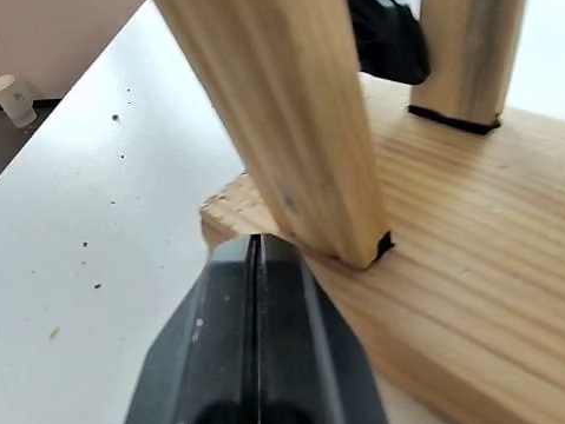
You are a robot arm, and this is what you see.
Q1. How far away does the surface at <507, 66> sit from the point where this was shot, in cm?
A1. 14.9 cm

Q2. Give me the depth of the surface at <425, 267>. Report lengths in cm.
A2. 11.3 cm

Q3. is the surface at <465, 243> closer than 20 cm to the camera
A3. Yes

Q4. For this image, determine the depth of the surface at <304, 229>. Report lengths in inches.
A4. 4.4 in

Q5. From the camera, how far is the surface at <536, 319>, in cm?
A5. 10.0 cm

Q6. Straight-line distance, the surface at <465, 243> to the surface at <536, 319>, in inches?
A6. 1.1 in

